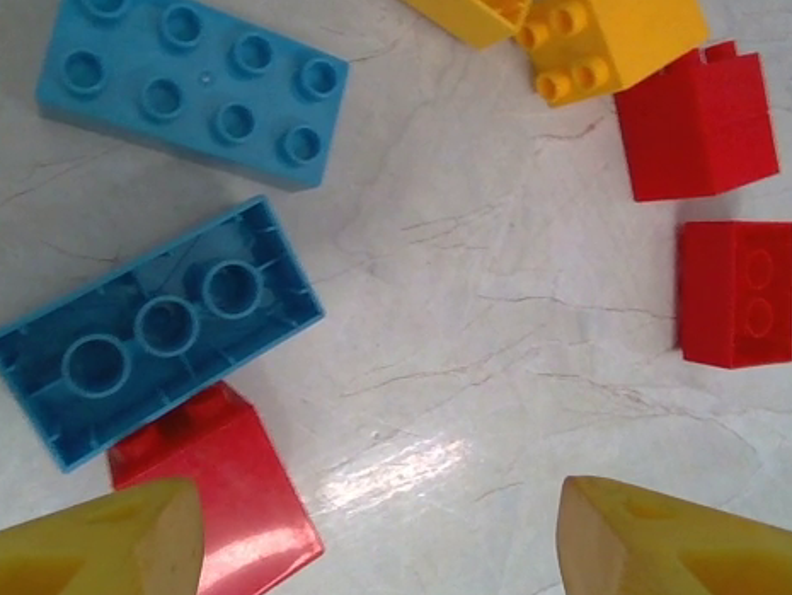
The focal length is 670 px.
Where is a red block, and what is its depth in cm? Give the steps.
Location: (210, 442)
Edges: (166, 414), (261, 592)
Size in the image = √((261 − 166)² + (592 − 414)²) = 202 px
True size ≈ 4.3 cm
Depth = focal length × true size ÷ size in the image = 670 × 4.3 ÷ 202 = 14.3 cm
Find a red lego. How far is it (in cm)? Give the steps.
Location: (695, 121)
Edges: (683, 57), (710, 194)
Size in the image = √((710 − 683)² + (194 − 57)²) = 140 px
True size ≈ 4.1 cm
Depth = focal length × true size ÷ size in the image = 670 × 4.1 ÷ 140 = 19.6 cm
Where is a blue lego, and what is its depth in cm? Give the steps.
Location: (120, 352)
Edges: (22, 405), (296, 264)
Size in the image = √((296 − 22)² + (405 − 264)²) = 308 px
True size ≈ 6.3 cm
Depth = focal length × true size ÷ size in the image = 670 × 6.3 ÷ 308 = 13.7 cm
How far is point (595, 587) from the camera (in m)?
0.08
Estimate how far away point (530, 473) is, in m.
0.21
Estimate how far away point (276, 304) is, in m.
0.16
